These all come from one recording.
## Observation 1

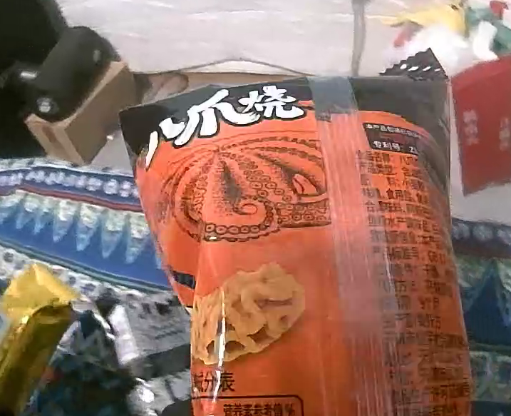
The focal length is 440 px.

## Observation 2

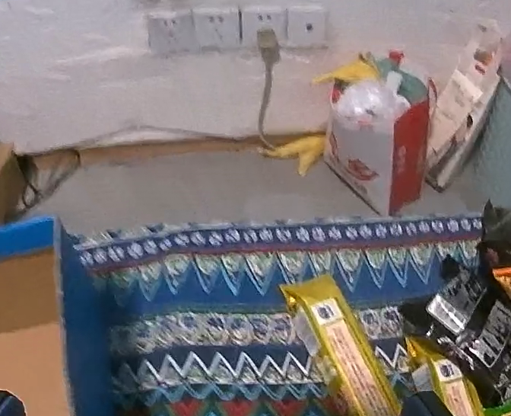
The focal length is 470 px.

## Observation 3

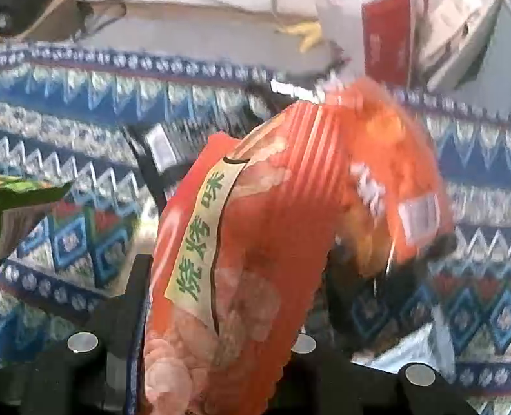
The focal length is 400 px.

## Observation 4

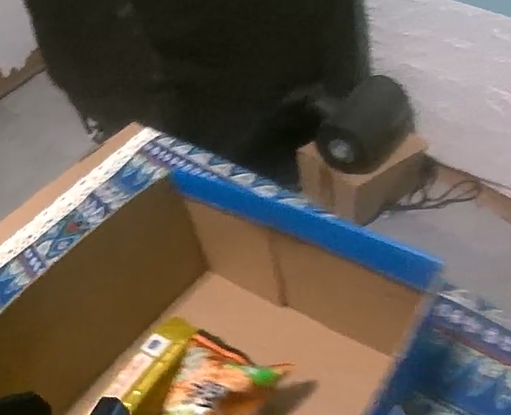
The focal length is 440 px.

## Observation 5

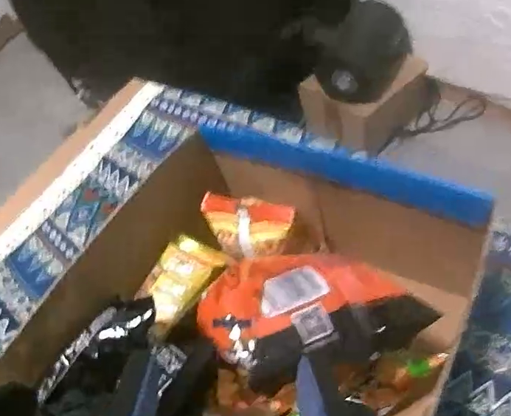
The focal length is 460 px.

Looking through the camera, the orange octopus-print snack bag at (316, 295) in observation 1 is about 2.8 inches away.
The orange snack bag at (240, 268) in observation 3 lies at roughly 2.8 inches from the camera.
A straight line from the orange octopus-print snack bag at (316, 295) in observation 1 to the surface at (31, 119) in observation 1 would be 41.3 inches long.
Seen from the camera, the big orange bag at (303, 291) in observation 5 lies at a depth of 7.9 inches.
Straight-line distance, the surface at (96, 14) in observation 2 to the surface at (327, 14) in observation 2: 16.6 inches.
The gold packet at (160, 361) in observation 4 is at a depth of 11.9 inches.
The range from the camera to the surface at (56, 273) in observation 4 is 11.2 inches.
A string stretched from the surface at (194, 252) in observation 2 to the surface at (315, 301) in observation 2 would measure 4.1 inches.
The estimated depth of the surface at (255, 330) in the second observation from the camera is 13.3 inches.
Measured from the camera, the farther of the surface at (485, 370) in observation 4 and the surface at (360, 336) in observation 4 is the surface at (360, 336) in observation 4.
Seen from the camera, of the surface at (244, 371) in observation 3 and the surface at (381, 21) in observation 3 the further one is the surface at (381, 21) in observation 3.
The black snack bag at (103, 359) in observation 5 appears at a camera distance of 9.2 inches.
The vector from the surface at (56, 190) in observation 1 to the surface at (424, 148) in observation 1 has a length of 12.3 inches.
